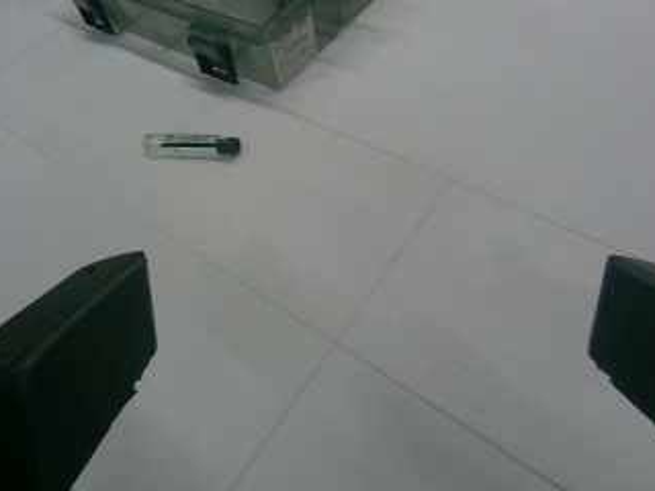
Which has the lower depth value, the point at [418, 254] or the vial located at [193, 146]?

the point at [418, 254]

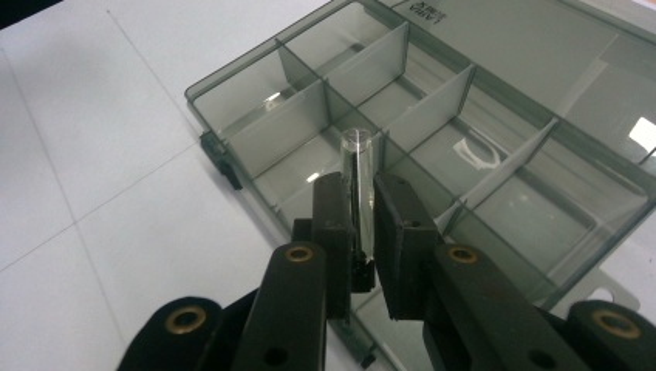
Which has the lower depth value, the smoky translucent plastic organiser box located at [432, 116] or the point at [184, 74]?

the smoky translucent plastic organiser box located at [432, 116]

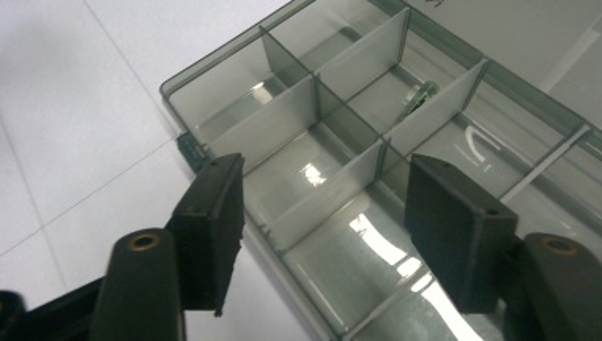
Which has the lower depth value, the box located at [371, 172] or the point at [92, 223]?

the box located at [371, 172]

